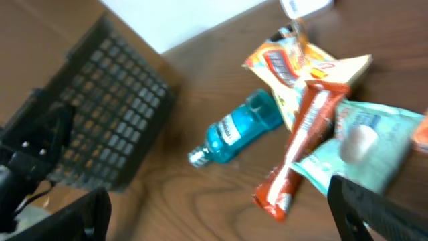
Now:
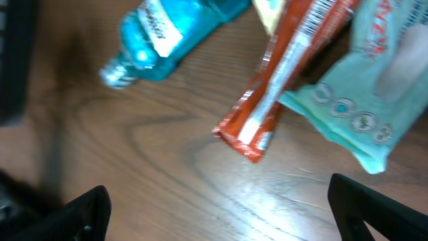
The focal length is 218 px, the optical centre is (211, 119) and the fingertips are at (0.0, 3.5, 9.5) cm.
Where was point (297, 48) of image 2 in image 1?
[299, 137]
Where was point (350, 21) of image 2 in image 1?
[333, 126]
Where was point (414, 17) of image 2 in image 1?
[356, 121]
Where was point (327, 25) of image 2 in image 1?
[314, 125]
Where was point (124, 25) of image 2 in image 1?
[209, 128]
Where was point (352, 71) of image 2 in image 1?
[329, 148]
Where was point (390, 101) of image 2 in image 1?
[352, 164]
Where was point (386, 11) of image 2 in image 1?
[342, 117]
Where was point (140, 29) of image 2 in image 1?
[217, 130]
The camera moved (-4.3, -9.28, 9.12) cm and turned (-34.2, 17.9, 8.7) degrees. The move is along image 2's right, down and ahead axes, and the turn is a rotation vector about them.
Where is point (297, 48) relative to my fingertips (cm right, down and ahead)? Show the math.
In image 1: (299, 137)
Lens distortion: small
Corrected for the turn = (299, 137) rotated by (34.2, -17.9, -8.7) degrees = (223, -11)
Parallax in x = 223 - 297 = -74 px
Pixels from centre = 223 - 211 = 12 px
Depth = (focal length * move right - pixels from centre * move ahead) / parallax = (218 * (-4.3) - 12 * 9.12) / (-74) = (-937.4 - 109.44) / (-74) = -1046.84 / (-74) = 14.1 cm
Right of the camera = (x - centre x) * depth / focal length = (297 - 211) * 14.1 / 218 = 5.6 cm
Down from the camera = (y - centre y) * depth / focal length = (48 - 119) * 14.1 / 218 = -4.6 cm
From the fingertips = (right, down, depth) - fingertips = (5.6, -4.6, 14.1) - (0.0, 3.5, 9.5) = (5.6, -8.1, 4.6) cm
Between the fingers? no
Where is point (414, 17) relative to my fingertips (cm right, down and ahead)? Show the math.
In image 1: (356, 121)
Lens distortion: small
Corrected for the turn = (356, 121) rotated by (34.2, -17.9, -8.7) degrees = (279, -35)
Parallax in x = 279 - 414 = -135 px
Pixels from centre = 279 - 211 = 68 px
Depth = (focal length * move right - pixels from centre * move ahead) / parallax = (218 * (-4.3) - 68 * 9.12) / (-135) = (-937.4 - 620.16) / (-135) = -1557.56 / (-135) = 11.5 cm
Right of the camera = (x - centre x) * depth / focal length = (414 - 211) * 11.5 / 218 = 10.7 cm
Down from the camera = (y - centre y) * depth / focal length = (17 - 119) * 11.5 / 218 = -5.4 cm
From the fingertips = (right, down, depth) - fingertips = (10.7, -5.4, 11.5) - (0.0, 3.5, 9.5) = (10.7, -8.9, 2.0) cm
Between the fingers? no
